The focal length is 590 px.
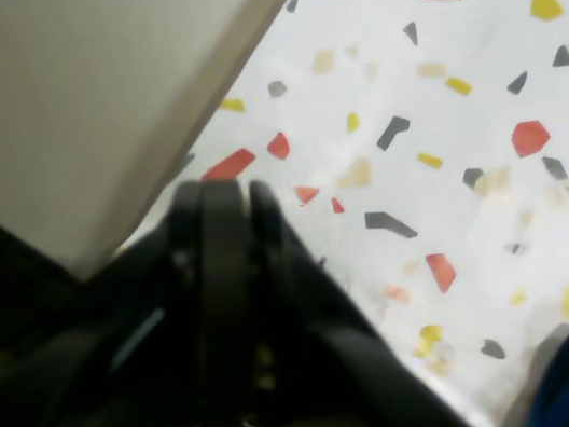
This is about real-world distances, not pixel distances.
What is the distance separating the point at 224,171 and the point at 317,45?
58 millimetres

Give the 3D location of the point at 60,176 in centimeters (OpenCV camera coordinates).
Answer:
(-8.9, -1.5, 22.5)

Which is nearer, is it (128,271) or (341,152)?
(128,271)

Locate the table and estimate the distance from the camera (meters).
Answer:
(487, 21), 0.236 meters

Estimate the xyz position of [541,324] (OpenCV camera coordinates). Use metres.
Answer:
(0.092, 0.041, 0.222)

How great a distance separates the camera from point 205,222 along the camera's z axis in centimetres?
10.5

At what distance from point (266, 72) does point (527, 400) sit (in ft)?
0.496

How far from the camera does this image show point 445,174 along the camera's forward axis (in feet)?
0.750

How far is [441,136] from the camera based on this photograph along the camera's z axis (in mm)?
230

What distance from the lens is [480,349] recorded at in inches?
8.64

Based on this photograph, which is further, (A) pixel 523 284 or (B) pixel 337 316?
(A) pixel 523 284

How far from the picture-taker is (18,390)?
66mm

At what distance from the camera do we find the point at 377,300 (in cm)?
22.0

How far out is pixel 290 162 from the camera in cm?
22.2

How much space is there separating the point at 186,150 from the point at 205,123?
0.039 ft

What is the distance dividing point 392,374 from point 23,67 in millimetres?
212

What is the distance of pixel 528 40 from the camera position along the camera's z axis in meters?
0.236
